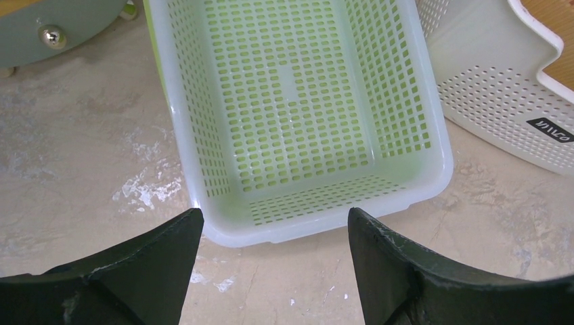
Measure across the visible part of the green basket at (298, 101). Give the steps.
Physical size ≈ 26.5 cm
Opposite edges: (174, 130), (431, 68)
Size in the image = √((431 − 174)² + (130 − 68)²) = 264 px
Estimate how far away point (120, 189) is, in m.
0.347
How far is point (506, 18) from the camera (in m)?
0.241
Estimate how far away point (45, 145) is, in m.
0.337
